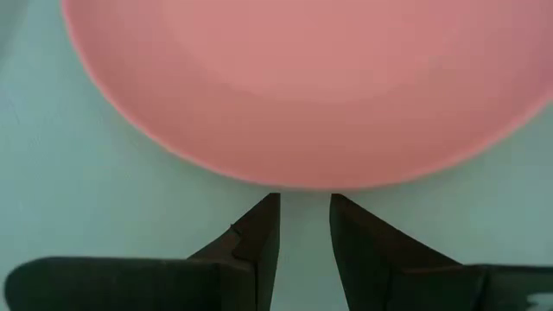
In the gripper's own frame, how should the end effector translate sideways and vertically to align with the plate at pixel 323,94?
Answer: right: 1.0 cm / up: 3.9 cm
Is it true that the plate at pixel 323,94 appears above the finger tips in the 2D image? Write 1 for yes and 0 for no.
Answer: 1
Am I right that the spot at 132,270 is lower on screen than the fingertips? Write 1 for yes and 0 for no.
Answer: 1
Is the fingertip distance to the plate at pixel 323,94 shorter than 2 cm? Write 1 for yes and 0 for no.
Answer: 0
